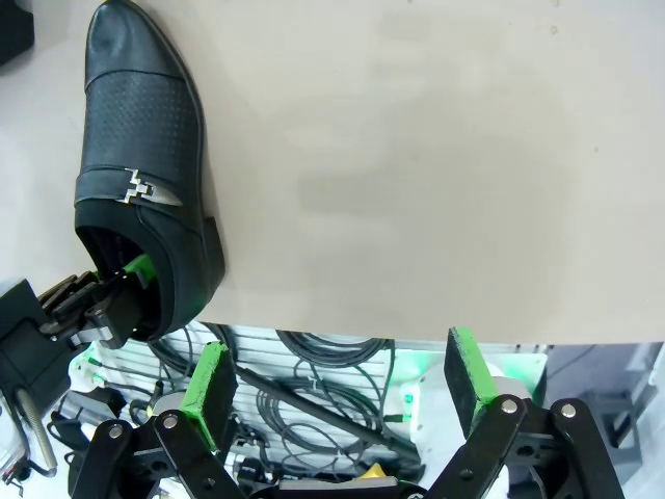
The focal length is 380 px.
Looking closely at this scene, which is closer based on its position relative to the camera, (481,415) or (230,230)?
(481,415)

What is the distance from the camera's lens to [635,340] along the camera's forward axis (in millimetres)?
280

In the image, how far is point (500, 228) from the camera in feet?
0.86

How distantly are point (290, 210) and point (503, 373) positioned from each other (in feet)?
1.32

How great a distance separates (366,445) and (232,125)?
0.61 m

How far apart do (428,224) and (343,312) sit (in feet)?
0.37

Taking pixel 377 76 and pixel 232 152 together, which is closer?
pixel 377 76

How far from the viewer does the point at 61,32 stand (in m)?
0.24

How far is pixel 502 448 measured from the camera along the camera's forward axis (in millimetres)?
74

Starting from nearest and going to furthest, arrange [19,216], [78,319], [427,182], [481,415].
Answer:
[481,415], [78,319], [427,182], [19,216]

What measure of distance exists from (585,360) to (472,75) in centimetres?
164.7

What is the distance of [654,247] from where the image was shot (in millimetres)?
234

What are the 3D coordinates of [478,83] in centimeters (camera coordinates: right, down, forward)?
(9.5, -11.5, 21.5)

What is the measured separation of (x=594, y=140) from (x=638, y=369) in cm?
181.9

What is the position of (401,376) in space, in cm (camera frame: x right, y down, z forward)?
(10.3, 17.8, 54.7)

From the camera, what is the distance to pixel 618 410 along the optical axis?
1.42m

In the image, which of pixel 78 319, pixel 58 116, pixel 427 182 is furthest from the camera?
pixel 58 116

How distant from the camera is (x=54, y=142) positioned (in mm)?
306

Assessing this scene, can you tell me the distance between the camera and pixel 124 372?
2.409 feet

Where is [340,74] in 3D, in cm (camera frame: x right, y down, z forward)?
(0.5, -12.4, 23.2)

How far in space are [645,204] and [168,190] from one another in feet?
1.18

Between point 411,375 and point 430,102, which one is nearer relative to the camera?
point 430,102

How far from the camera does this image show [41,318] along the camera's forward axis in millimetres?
186
